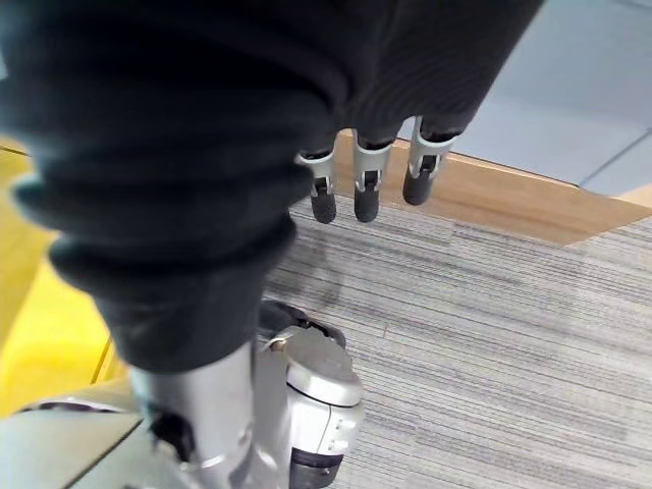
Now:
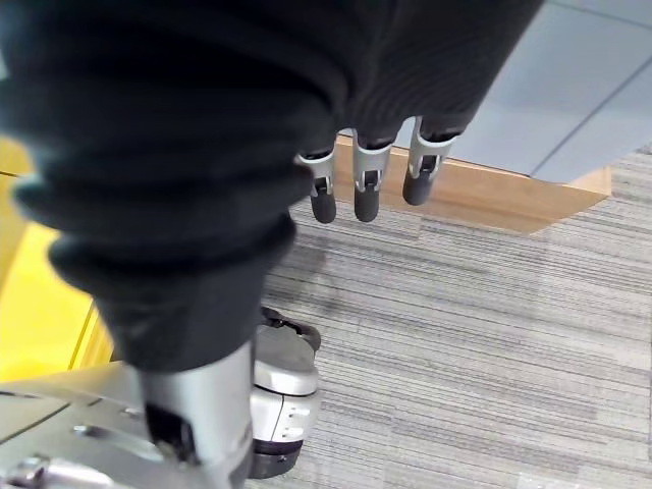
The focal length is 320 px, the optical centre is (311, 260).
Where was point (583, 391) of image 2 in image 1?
[613, 411]
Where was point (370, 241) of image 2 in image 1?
[400, 245]
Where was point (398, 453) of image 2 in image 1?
[421, 464]
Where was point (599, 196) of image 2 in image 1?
[648, 210]
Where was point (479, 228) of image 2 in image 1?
[513, 237]
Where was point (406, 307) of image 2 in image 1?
[435, 314]
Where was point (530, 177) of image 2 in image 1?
[578, 187]
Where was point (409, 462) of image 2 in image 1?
[431, 473]
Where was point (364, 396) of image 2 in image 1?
[387, 404]
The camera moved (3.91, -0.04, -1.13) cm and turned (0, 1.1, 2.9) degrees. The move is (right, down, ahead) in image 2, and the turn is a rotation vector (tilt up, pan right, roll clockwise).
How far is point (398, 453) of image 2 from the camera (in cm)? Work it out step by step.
Match in image 1: (421, 464)
Lens distortion: small
Without the rotation = (421, 464) rotated by (0, -1.1, -2.9) degrees = (424, 457)
Disparity in x = 424 - 398 = 26 px
Pixels from centre = 424 - 311 = 113 px
Depth = (focal length * move right - pixels from centre * move ahead) / disparity = (320 * 3.91 - 113 * (-1.13)) / 26 = (1251.2 - (-127.69)) / 26 = 1378.89 / 26 = 53.0 cm
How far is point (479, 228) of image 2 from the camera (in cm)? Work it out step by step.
Match in image 1: (513, 237)
Lens distortion: small
Without the rotation = (513, 237) rotated by (0, -1.1, -2.9) degrees = (503, 227)
Disparity in x = 503 - 479 = 24 px
Pixels from centre = 503 - 311 = 192 px
Depth = (focal length * move right - pixels from centre * move ahead) / disparity = (320 * 3.91 - 192 * (-1.13)) / 24 = (1251.2 - (-216.96)) / 24 = 1468.16 / 24 = 61.2 cm
